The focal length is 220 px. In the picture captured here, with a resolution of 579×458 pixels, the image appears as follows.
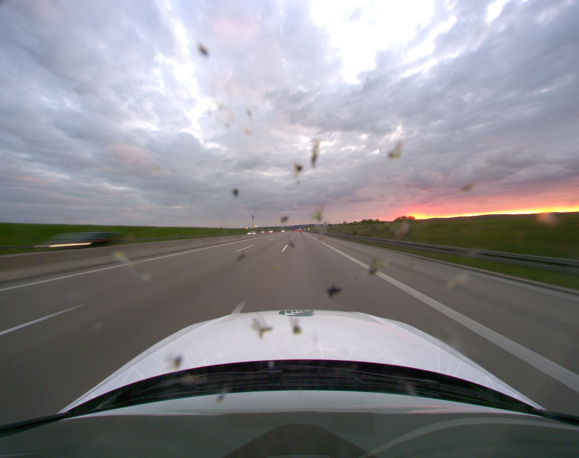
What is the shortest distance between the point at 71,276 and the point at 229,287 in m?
6.60

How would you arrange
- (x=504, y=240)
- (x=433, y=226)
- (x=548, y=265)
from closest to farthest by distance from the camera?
(x=548, y=265)
(x=504, y=240)
(x=433, y=226)

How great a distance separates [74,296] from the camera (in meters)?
5.21

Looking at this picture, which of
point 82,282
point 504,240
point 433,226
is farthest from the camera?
point 433,226

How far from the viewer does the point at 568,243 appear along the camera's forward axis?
7483 mm

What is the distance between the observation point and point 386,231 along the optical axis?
2344 centimetres

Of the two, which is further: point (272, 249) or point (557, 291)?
point (272, 249)

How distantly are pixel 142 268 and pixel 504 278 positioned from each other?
12535 mm

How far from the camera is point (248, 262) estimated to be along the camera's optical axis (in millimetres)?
9951

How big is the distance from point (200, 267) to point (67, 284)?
3826 millimetres

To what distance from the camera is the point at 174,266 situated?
30.8ft

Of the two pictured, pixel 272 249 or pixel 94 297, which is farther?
pixel 272 249

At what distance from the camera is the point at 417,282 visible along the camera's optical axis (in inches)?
230

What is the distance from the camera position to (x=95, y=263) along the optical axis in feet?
33.0

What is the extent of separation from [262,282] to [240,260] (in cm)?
503

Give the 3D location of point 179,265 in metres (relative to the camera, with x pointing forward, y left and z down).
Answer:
(9.73, 5.12, 1.66)

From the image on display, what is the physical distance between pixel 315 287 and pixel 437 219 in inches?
590

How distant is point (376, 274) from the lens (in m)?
6.91

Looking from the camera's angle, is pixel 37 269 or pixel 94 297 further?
pixel 37 269

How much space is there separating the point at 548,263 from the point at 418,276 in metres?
2.79

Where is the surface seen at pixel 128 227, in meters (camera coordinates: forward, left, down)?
(44.08, 33.63, 0.03)

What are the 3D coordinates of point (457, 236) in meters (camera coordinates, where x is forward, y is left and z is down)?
(12.45, -9.41, 0.53)

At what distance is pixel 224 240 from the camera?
91.1 feet
